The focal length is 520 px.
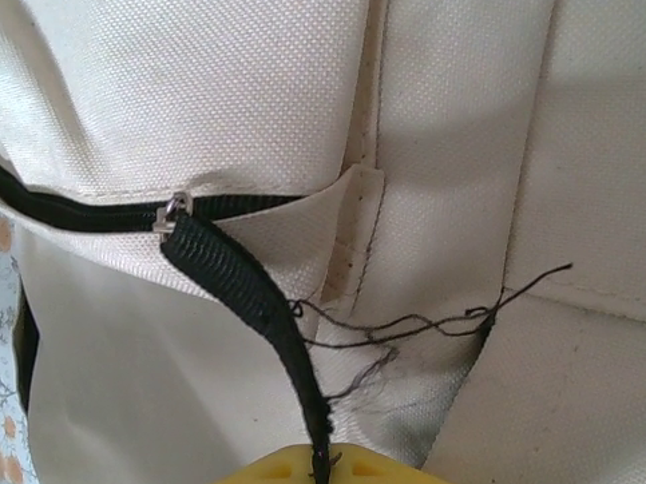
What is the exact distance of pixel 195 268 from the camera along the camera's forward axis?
0.318 feet

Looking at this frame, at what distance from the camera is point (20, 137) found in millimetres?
141

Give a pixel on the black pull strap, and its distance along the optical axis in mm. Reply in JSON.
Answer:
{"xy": [244, 292], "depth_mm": 94}

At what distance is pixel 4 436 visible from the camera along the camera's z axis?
1.411 ft

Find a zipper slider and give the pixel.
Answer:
(170, 209)

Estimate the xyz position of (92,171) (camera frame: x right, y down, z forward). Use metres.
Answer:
(-0.055, -0.017, 0.124)

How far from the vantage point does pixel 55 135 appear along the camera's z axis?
0.129 m

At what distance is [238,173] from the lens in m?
0.105

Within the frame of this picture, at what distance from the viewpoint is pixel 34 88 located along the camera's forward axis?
13.3 centimetres

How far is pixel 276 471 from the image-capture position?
0.078m

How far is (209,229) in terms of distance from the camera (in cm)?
9.6

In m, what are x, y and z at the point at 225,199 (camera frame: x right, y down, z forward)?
(-0.020, -0.008, 0.106)
